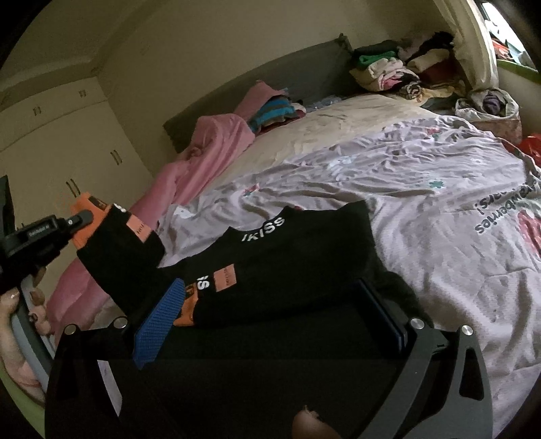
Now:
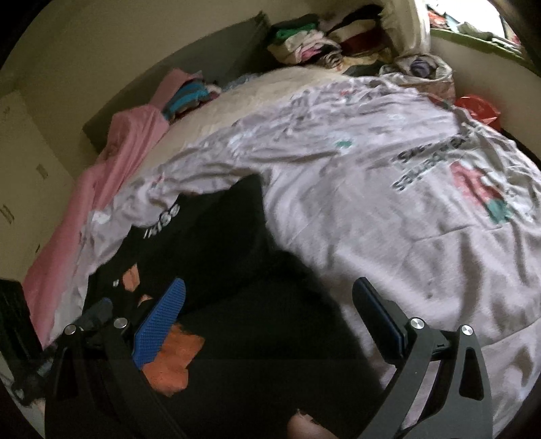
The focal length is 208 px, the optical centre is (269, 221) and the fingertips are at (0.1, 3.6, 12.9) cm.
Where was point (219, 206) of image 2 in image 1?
[328, 225]
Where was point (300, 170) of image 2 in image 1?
[400, 204]
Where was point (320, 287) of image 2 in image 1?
[418, 307]
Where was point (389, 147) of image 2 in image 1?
[473, 192]
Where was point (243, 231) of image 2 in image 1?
[355, 251]
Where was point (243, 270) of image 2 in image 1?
[349, 285]
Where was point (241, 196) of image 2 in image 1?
[349, 219]
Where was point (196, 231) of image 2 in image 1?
[305, 244]
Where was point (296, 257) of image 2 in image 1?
[399, 280]
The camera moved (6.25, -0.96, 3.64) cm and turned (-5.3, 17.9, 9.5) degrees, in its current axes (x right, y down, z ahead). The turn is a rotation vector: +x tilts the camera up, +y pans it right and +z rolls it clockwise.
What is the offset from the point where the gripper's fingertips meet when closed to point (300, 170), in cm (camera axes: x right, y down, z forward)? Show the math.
In image 1: (400, 204)
Lens distortion: too large to triangulate
Depth by eye: about 30.8 cm
Right of the camera: about 4.8 cm
Down from the camera: about -7.8 cm
From the fingertips = (right, down, depth) - fingertips = (4.8, -7.8, 30.8) - (0.1, 3.6, 12.9) = (4.7, -11.4, 17.9) cm
Would closing now pinch that exact spot? no
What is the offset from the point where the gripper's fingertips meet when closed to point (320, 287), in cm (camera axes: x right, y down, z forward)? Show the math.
In image 1: (418, 307)
Lens distortion: too large to triangulate
Depth by eye: about 16.9 cm
Right of the camera: about 4.4 cm
Down from the camera: about 5.7 cm
From the fingertips = (right, down, depth) - fingertips = (4.4, 5.7, 16.9) - (0.1, 3.6, 12.9) = (4.3, 2.1, 4.0) cm
Would closing now pinch that exact spot? no
